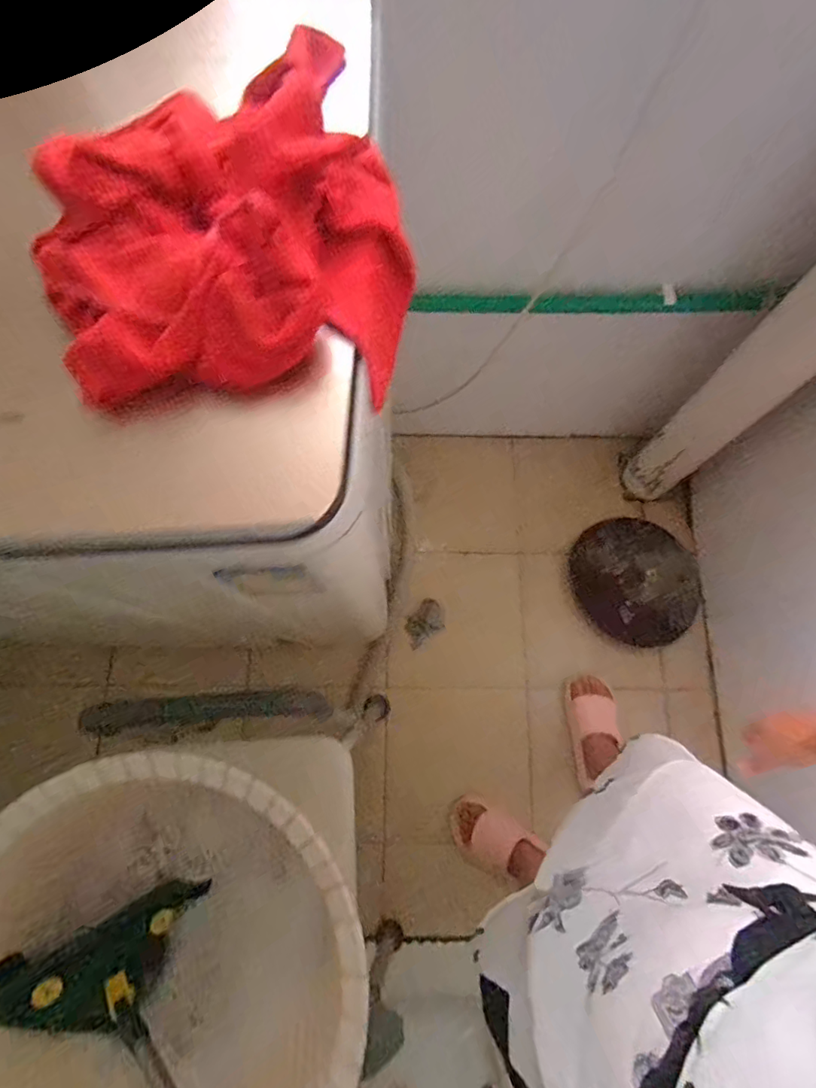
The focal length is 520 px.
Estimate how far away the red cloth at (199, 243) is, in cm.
29.3
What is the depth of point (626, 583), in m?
1.14
